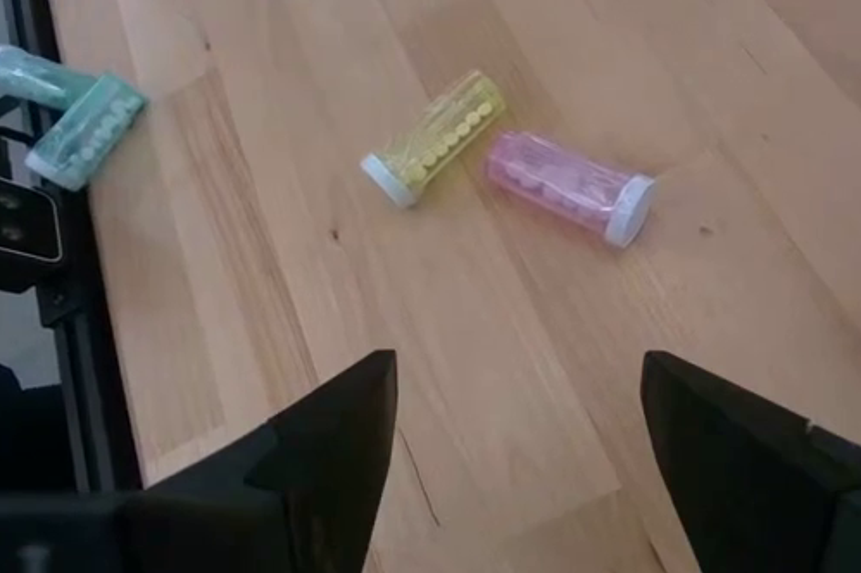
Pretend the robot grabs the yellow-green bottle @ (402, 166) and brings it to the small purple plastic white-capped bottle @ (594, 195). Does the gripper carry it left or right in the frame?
right
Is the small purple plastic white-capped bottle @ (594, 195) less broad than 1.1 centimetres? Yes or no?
no
